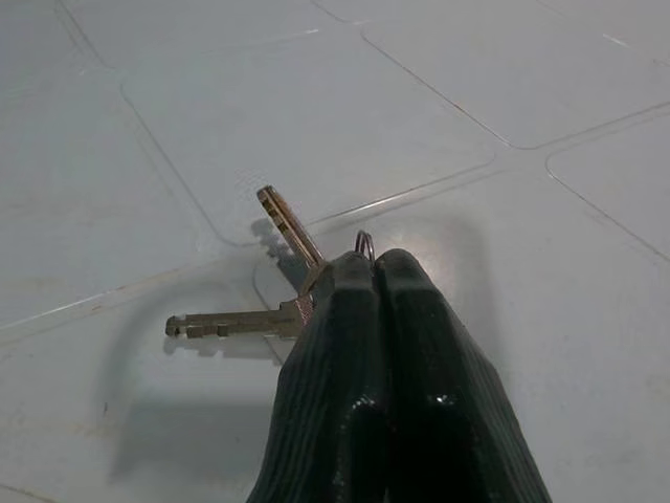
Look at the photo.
- the keys at (299, 310) vs the surface at (218, 479) nearer: surface at (218, 479)
- the surface at (275, 334) observed depth (centimeters): 11
- the surface at (191, 203) farther than the surface at (470, 370) by (centimeters): 7
- the surface at (144, 225) camera depth (centimeters): 13
- the surface at (191, 203) → the keys at (299, 310) length (centimeters): 5
